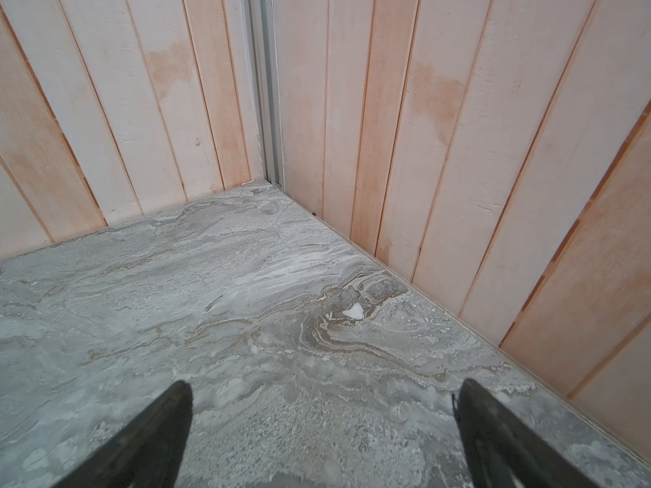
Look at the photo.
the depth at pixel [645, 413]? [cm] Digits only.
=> 23.1
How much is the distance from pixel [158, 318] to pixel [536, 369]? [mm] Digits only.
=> 386
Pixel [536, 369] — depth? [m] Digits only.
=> 0.286
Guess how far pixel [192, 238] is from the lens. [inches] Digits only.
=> 14.4
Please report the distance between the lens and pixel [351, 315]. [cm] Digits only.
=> 27.5
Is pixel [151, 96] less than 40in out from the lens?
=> Yes.
